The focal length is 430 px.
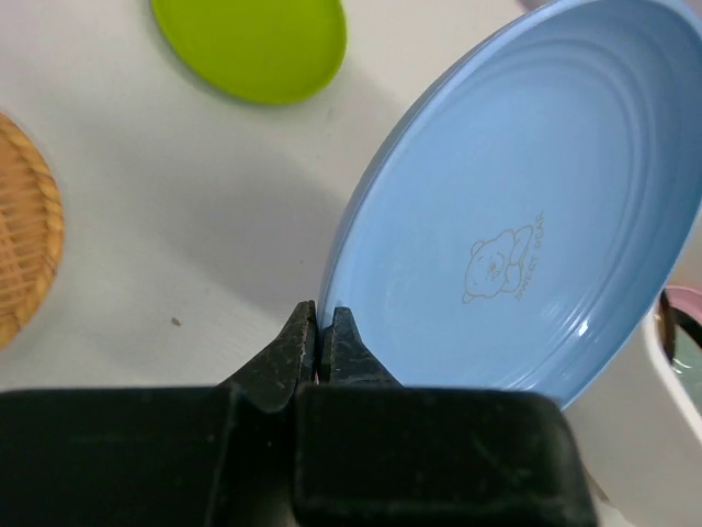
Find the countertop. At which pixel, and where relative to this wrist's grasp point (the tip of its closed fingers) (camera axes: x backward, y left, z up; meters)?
[165,221], offset (-0.151, 0.119, 0.049)

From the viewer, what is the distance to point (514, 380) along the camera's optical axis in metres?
0.22

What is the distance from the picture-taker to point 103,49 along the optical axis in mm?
296

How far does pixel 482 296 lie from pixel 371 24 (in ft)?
1.06

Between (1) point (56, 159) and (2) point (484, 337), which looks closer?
(2) point (484, 337)

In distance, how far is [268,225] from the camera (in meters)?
0.33

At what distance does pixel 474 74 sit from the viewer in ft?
0.41

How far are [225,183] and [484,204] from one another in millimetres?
217

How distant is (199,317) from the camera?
0.993ft

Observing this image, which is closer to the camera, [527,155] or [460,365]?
[527,155]

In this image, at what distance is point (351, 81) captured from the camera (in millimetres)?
384

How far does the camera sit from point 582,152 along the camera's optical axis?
0.574ft

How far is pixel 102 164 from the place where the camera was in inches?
11.30

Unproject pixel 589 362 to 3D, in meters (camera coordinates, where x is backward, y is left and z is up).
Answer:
(-0.226, -0.131, -0.050)

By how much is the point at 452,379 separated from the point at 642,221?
121 mm

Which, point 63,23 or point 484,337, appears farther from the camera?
point 63,23

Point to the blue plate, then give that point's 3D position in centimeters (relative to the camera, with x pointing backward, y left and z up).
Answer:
(527, 210), at (-17.7, -7.6, 2.4)

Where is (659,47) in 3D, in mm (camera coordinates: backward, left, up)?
(-153, -114, 79)

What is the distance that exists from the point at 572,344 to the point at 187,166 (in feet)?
0.90
